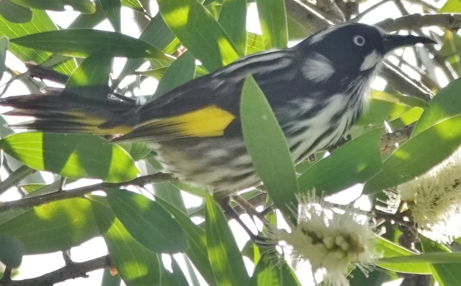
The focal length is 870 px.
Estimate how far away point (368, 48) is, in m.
0.392
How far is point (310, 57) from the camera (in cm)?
38.8
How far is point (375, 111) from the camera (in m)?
0.387
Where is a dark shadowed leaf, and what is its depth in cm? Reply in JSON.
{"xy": [89, 43], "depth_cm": 35.9}
